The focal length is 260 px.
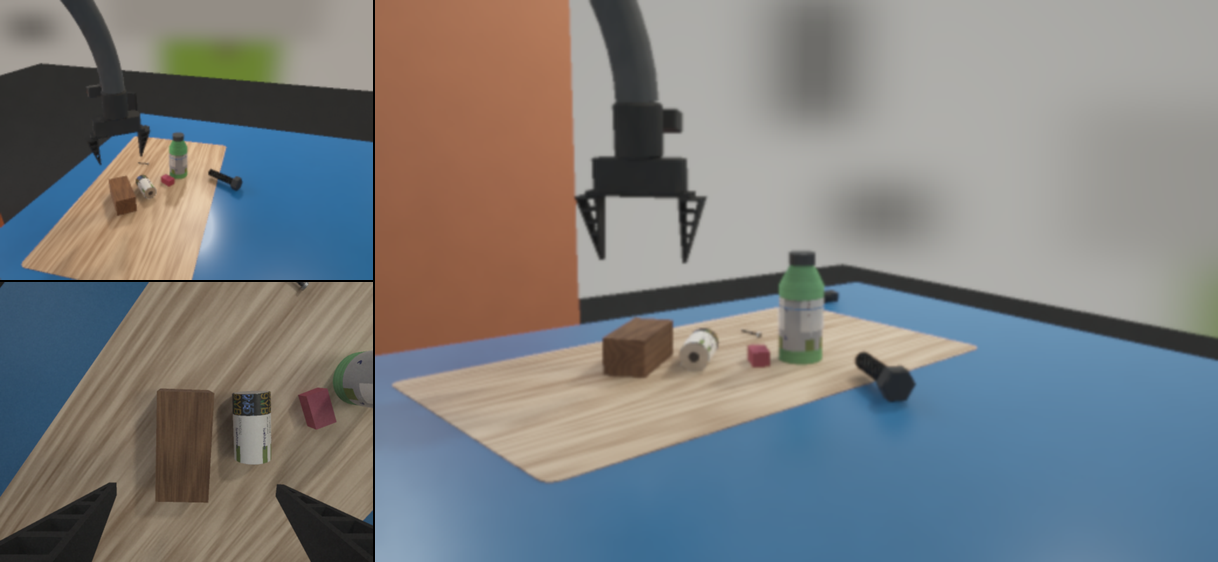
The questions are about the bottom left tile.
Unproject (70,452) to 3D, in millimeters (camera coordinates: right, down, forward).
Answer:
(-112, 30, 249)

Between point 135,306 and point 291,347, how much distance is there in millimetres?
146

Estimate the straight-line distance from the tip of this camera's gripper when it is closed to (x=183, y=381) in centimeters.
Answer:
12.5

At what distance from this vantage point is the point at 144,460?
25.3cm

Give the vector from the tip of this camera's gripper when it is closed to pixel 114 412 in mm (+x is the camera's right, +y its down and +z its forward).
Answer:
(-74, -45, 104)

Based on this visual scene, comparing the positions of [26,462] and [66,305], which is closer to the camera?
[66,305]

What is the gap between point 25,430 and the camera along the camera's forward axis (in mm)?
245

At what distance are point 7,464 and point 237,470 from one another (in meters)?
0.226

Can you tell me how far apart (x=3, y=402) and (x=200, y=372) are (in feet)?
0.607

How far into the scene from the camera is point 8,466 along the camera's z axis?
25.1 centimetres

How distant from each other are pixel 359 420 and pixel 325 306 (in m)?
0.113

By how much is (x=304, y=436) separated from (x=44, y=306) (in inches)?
10.53

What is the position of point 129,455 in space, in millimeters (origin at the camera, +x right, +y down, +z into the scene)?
(-56, 32, 251)

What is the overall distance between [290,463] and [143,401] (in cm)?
15.8

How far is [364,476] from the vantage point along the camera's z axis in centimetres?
26.3

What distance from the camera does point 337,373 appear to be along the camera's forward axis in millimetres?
237

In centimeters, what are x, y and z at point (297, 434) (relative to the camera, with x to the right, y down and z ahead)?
(10.9, 1.2, 25.3)

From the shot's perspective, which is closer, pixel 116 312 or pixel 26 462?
pixel 116 312

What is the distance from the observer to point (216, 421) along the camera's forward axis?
0.248 meters

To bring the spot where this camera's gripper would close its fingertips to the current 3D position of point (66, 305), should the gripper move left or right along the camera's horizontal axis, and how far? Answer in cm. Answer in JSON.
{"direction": "left", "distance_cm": 11.1}

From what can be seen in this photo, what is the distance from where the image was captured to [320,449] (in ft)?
0.840

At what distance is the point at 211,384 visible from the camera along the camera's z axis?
0.792 ft

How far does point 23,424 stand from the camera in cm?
24.4
